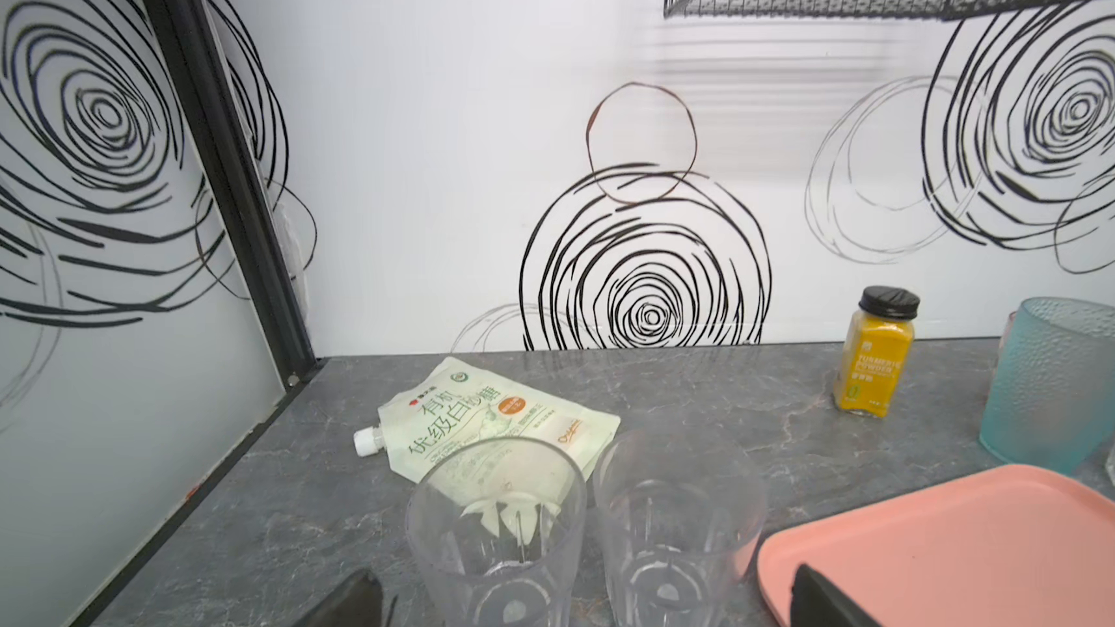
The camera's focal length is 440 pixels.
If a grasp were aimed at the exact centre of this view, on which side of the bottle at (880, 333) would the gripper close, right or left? left
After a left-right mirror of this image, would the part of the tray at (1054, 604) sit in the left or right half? left
